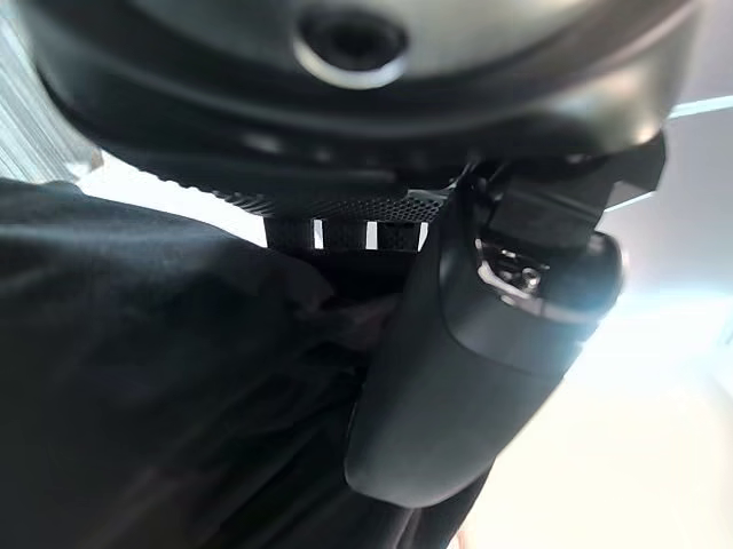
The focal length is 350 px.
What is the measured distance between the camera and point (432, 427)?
0.069 meters

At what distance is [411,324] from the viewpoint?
63 mm

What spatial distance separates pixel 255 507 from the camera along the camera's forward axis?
8.8 centimetres

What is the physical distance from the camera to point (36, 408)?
7.1 centimetres

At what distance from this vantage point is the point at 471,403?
2.54 inches

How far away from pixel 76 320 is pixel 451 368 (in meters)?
0.086

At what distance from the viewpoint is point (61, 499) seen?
0.227 feet

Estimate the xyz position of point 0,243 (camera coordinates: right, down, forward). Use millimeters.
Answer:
(-87, -10, 78)

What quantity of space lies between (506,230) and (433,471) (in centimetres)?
5.4

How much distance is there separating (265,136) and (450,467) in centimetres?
7.3

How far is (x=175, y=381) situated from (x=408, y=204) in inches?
2.83

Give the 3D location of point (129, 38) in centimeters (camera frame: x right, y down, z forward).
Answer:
(-3.0, -3.0, 4.1)

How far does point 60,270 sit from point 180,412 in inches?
1.78

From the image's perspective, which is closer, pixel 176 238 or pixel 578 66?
pixel 578 66

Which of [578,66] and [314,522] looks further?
[314,522]

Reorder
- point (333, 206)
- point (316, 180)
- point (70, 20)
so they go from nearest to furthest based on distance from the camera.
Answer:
point (70, 20)
point (316, 180)
point (333, 206)

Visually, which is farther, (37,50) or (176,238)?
(176,238)

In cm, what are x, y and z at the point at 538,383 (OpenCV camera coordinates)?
(2.7, 1.6, 6.0)

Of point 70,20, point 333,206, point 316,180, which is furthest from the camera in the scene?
point 333,206

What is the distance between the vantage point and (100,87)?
47mm

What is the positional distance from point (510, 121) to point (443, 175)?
0.051ft

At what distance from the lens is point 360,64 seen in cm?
4.3

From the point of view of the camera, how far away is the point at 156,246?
96mm
